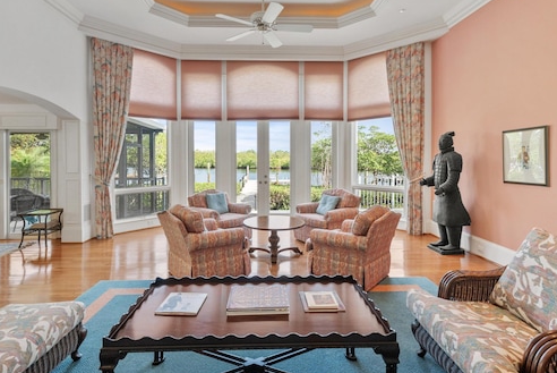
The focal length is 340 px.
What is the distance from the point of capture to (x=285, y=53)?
650 cm

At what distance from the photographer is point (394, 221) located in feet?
12.0

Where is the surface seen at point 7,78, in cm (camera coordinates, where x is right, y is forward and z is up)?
(-321, 387, 127)

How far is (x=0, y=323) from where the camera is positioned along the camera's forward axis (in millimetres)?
1941

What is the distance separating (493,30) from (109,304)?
5616 millimetres

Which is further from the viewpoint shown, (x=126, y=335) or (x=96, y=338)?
(x=96, y=338)

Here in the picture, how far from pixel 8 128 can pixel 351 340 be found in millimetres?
6547

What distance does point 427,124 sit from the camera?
604 centimetres

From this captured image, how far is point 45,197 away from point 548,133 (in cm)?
726

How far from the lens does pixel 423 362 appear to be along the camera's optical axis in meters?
2.35

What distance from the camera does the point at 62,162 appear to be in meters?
5.44

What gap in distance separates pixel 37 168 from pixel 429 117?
6924 mm

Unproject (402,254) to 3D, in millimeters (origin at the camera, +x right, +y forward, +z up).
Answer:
(1785, 4954, -973)

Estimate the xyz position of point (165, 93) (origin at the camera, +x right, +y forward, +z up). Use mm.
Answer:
(-2183, 6410, 1801)

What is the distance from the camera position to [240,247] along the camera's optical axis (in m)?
3.77

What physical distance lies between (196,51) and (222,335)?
593 centimetres

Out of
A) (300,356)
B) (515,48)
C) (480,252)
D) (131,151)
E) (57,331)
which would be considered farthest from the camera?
(131,151)

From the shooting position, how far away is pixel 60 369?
225 cm

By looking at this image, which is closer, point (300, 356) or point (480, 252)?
point (300, 356)

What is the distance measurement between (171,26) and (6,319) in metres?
4.96

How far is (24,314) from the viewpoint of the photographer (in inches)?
80.9

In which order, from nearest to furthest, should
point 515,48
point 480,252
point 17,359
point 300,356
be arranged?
point 17,359, point 300,356, point 515,48, point 480,252
